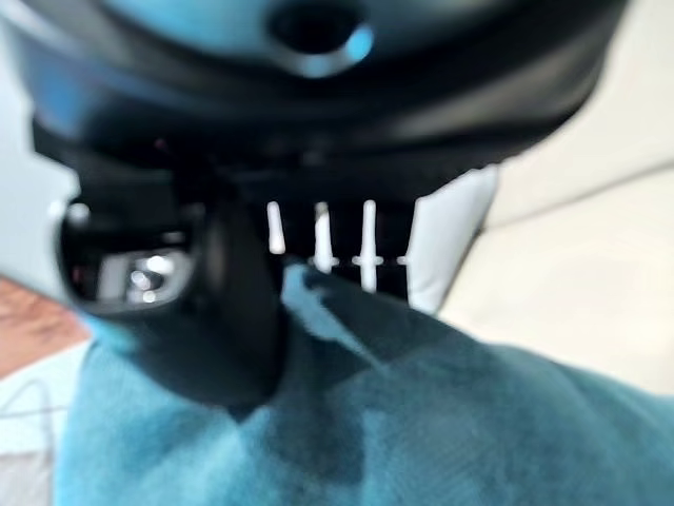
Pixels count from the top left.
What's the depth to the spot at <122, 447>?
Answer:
Maybe 3.1 in.
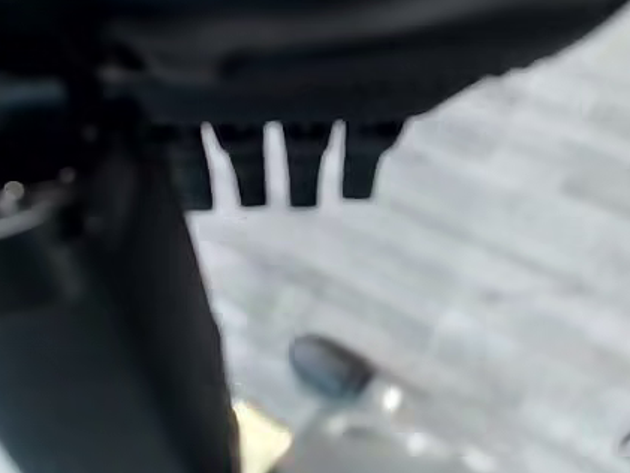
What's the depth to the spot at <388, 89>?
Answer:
Maybe 2.4 in.
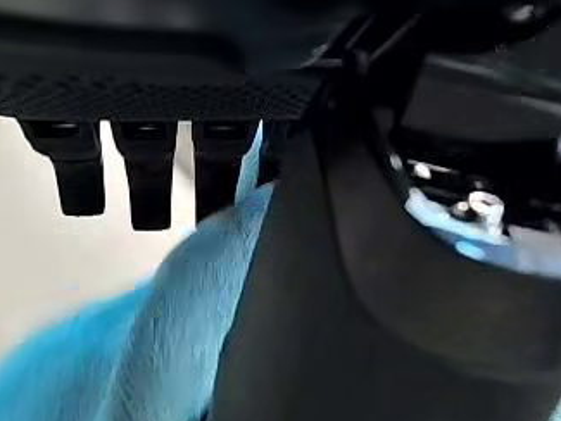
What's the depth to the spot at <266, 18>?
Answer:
Maybe 2.2 in.
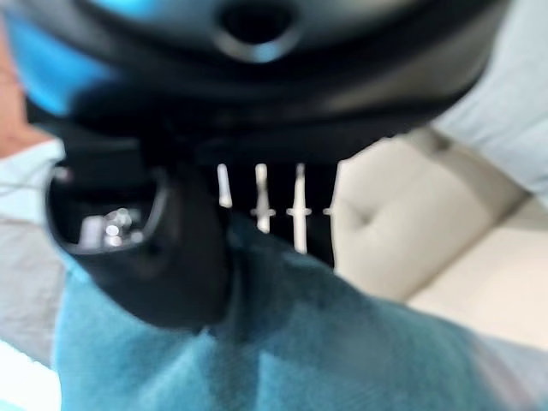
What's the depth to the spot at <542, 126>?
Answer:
Maybe 12.6 in.
